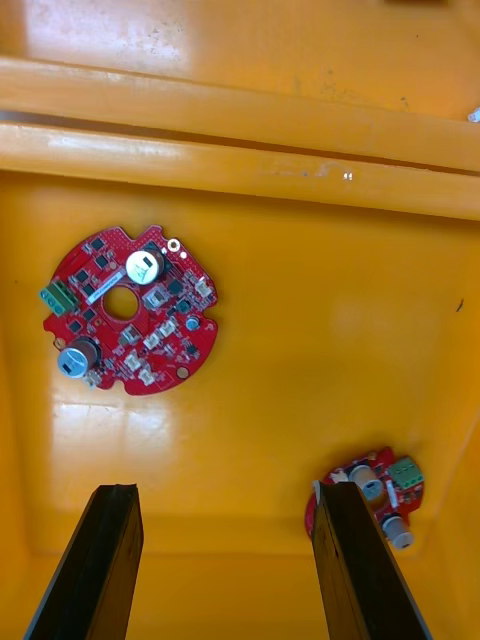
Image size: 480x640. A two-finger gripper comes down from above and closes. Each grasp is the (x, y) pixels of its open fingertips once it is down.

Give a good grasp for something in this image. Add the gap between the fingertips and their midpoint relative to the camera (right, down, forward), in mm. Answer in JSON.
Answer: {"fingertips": [[55, 261], [108, 398]], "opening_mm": 86, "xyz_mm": [-81, 14, 216]}

